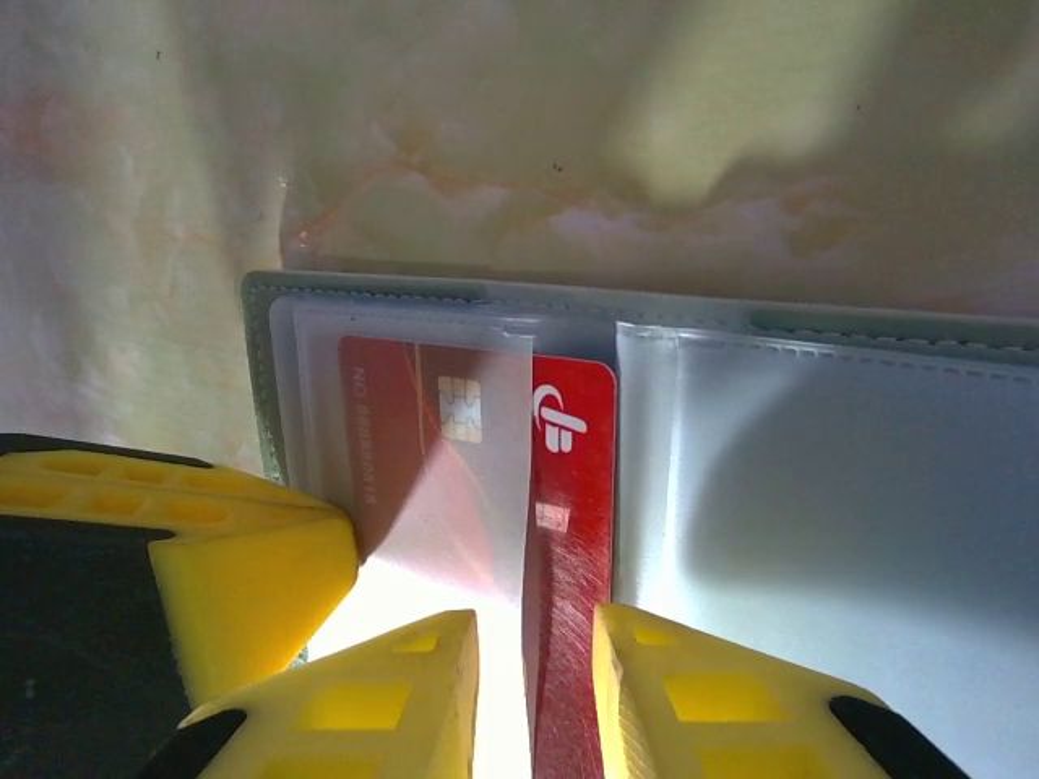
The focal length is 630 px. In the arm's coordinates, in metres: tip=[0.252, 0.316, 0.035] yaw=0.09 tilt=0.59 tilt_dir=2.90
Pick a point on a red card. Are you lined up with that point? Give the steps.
Red card: at (572, 489)
Spot straight below the gripper: (574, 597)
Gap right in the image ~ 0.000 m
Gap up in the image ~ 0.019 m
Image right, in the arm's axes = (cos(yaw), sin(yaw)) = (cos(0.09), sin(0.09)) = (0.996, 0.090)
Image up, in the arm's axes = (-sin(yaw), cos(yaw)) = (-0.090, 0.996)
Move = gap right * image right + gap up * image up = 0.000 * (0.996, 0.090) + 0.019 * (-0.090, 0.996) = (-0.002, 0.019) m
Goal = tip + move = (0.252, 0.316) + (-0.002, 0.019) = (0.250, 0.335) m
Distance to move = sqrt((-0.002)**2 + 0.019**2) = 0.019 m
Lined up (within 0.02 m)? 0.019 < 0.02, so yes
